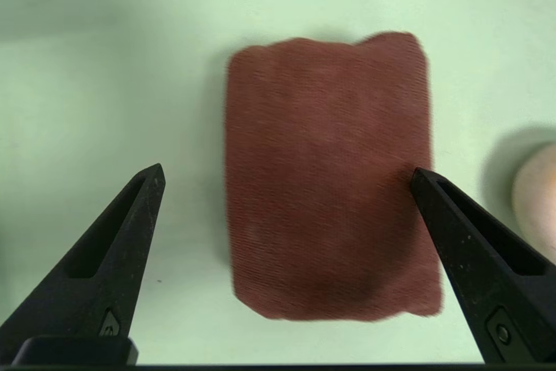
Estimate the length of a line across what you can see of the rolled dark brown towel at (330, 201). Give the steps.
True size ≈ 11.3 cm
Edges: (320, 42), (338, 319)
Size in pixels = √((338 - 320)² + (319 - 42)²) = 278 px
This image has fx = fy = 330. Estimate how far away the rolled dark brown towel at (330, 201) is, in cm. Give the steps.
Distance = focal length × true size / size in pixels = 330 × 11.3 / 278 = 13.4 cm
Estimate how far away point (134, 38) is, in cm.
17.8
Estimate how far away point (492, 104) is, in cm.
17.9
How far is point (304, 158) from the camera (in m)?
0.129
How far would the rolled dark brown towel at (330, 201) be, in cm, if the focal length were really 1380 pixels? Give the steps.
Distance = focal length × true size / size in pixels = 1380 × 11.3 / 278 = 56.1 cm
